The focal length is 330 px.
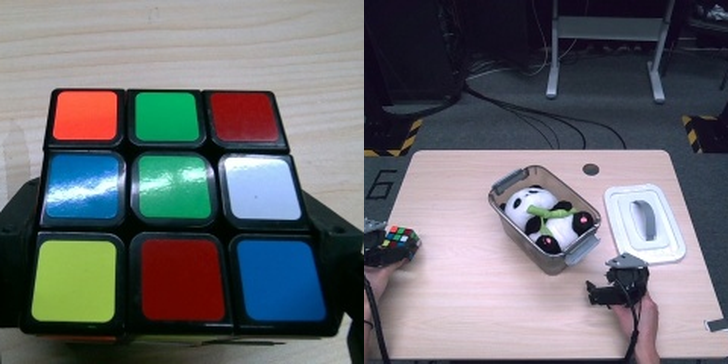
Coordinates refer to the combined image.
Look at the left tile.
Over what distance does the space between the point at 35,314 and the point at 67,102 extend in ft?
0.168

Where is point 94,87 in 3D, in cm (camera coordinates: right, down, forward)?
(-4.2, -4.5, 15.2)

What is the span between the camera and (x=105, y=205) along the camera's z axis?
2.71 inches

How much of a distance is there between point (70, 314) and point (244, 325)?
0.032 meters

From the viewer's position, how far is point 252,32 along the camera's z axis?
195 millimetres

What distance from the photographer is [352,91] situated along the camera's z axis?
187mm

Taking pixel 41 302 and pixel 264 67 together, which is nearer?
pixel 41 302

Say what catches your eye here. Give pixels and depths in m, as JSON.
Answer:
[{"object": "puzzle cube", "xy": [170, 205], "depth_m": 0.072}]

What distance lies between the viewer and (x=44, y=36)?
0.531 feet

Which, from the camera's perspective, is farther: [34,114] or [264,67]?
[264,67]

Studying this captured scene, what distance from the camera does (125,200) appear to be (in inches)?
2.77

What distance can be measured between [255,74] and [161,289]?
0.475 ft

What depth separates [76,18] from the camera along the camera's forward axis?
17.3 cm

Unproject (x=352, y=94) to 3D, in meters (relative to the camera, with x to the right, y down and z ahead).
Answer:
(0.086, -0.045, 0.185)

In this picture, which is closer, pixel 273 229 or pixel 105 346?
pixel 273 229

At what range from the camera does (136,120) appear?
0.081 meters

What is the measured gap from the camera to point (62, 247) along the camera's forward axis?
2.43 inches

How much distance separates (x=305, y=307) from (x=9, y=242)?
0.060 m
